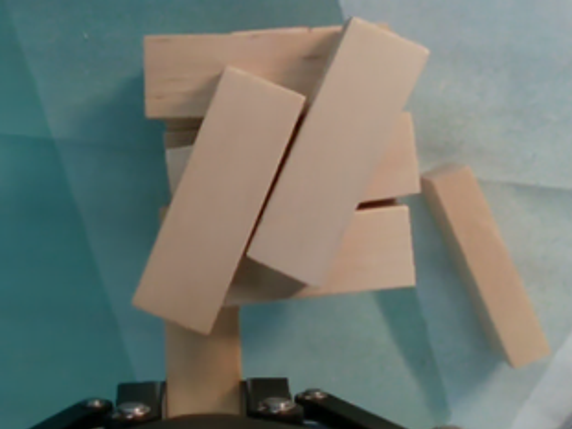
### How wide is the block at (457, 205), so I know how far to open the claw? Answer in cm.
approximately 1.8 cm

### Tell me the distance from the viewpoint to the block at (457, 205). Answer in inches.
approximately 11.9 in

